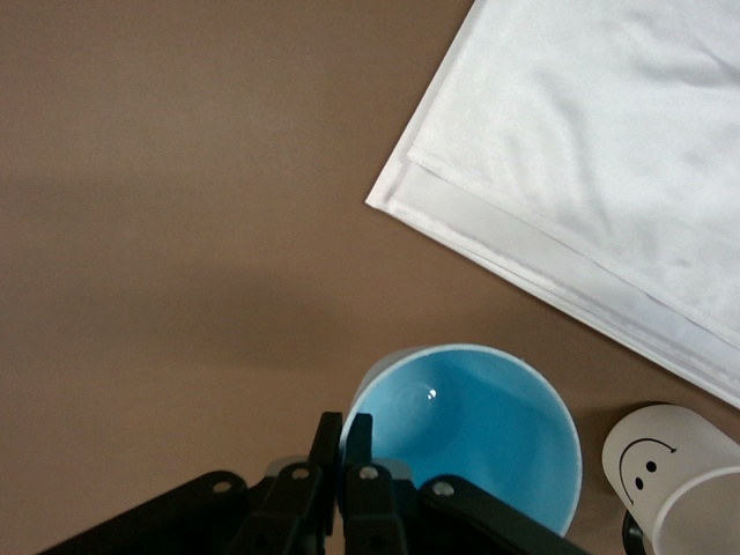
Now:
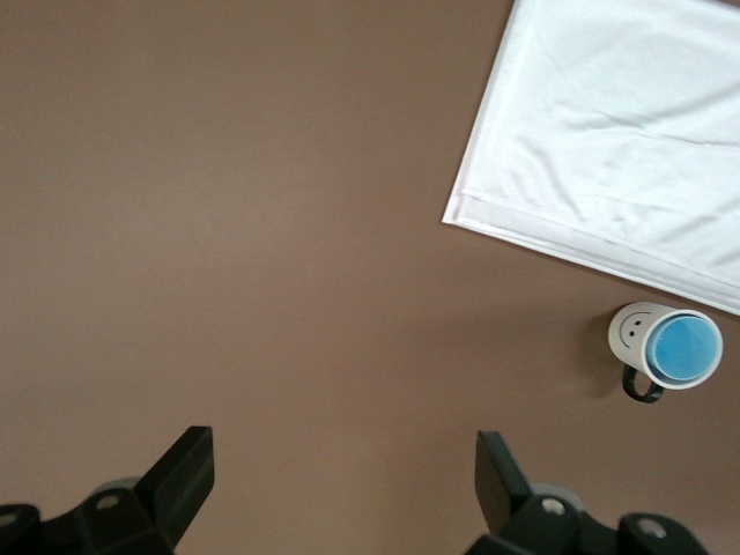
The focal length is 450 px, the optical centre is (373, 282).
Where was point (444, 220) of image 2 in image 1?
[369, 200]
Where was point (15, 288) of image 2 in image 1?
out of view
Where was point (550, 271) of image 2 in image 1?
[537, 326]
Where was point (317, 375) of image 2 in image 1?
[121, 409]
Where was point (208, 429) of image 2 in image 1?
on the gripper
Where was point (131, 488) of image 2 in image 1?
on the gripper
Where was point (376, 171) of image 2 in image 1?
[261, 85]
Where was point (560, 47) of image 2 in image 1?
out of view
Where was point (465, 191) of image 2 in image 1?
[413, 154]
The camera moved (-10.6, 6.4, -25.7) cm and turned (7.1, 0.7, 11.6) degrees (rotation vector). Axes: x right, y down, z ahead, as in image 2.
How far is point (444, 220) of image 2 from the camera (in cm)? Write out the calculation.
Same point in image 1: (369, 200)
Lens distortion: small
Corrected for the turn = (369, 200) rotated by (-7.1, -0.7, -11.6) degrees = (353, 259)
Shift in x = 353 - 444 = -91 px
Pixels from centre = 353 - 373 = -20 px
Depth = (focal length * move right - pixels from centre * move ahead) / shift = (450 * (-10.6) - (-20) * (-25.7)) / (-91) = (-4770 - 514) / (-91) = -5284 / (-91) = 58.1 cm
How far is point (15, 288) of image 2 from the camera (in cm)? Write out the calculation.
Same point in image 1: out of view, so can't triangulate
Estimated depth ~ 58.7 cm
